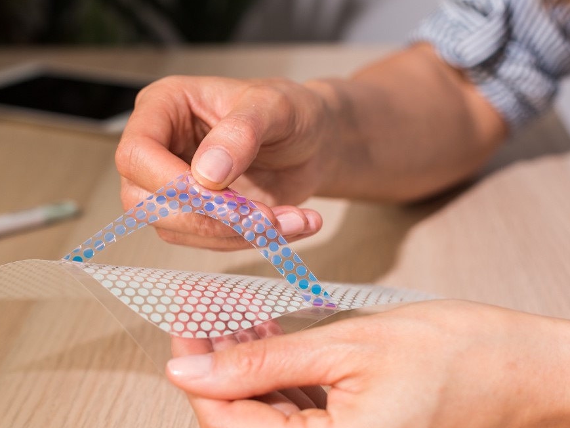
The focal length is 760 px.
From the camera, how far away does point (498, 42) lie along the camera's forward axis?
2.42 ft

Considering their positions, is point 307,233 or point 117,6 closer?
point 307,233

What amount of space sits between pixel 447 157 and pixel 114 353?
373 millimetres

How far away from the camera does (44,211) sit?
643 millimetres

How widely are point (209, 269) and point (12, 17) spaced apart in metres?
1.62

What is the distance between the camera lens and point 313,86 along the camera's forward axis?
0.61m

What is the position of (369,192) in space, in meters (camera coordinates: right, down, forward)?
(0.07, -0.02, 0.67)

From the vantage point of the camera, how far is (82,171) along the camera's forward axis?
2.48ft

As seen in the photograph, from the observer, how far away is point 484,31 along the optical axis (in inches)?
28.9

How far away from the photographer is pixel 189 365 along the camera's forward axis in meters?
0.36

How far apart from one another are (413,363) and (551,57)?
0.51 meters

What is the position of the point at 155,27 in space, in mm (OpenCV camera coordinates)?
(-394, -567, 2300)

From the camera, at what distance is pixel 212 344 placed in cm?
41

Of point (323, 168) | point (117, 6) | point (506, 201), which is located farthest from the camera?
point (117, 6)

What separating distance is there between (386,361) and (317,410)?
40mm

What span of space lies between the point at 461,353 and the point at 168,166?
189mm

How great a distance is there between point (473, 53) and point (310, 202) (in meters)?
0.21

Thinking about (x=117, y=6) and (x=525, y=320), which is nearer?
(x=525, y=320)

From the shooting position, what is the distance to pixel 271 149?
0.53 meters

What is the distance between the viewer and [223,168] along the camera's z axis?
42 cm

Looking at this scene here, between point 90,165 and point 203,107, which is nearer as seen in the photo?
point 203,107

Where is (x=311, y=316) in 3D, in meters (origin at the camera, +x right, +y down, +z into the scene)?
(0.01, 0.06, 0.43)

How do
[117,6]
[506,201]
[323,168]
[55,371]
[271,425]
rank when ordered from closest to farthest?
[271,425], [55,371], [323,168], [506,201], [117,6]
